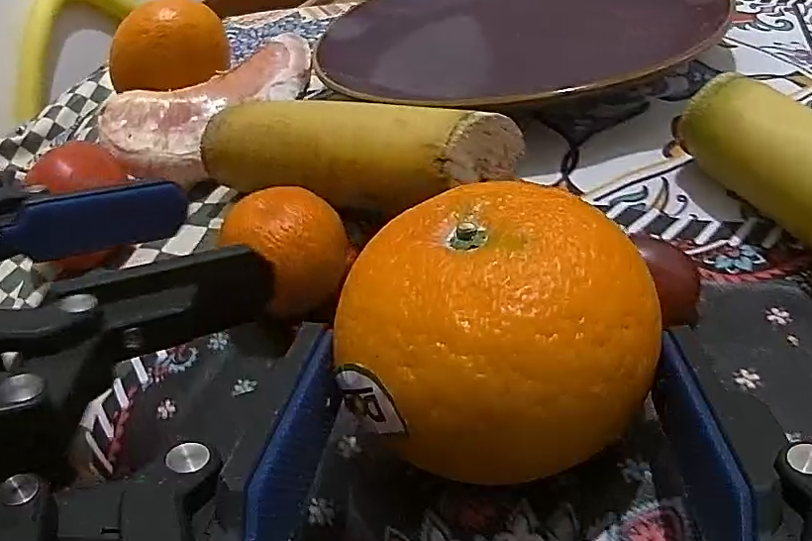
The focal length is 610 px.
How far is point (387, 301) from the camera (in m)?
0.10
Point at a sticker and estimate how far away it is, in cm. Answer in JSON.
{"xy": [374, 414], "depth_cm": 9.6}
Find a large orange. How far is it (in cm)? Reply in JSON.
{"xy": [496, 320], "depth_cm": 9.1}
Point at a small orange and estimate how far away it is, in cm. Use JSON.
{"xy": [171, 43], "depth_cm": 26.5}
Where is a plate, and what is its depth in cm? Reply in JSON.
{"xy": [523, 30], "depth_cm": 29.5}
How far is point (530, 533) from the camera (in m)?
0.11
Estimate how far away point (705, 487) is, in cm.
8.0
